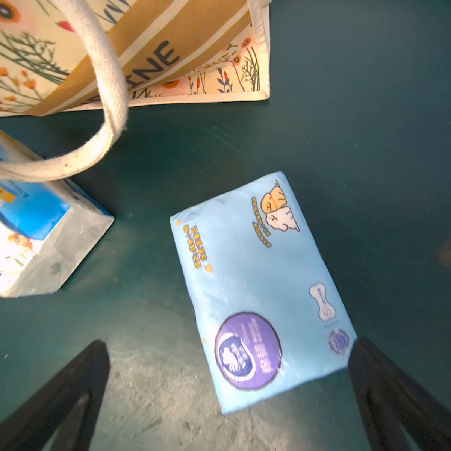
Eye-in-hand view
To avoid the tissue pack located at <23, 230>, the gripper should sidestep right.
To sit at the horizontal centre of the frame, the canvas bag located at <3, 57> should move right.
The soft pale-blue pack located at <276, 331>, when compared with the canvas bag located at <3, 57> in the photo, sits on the right.
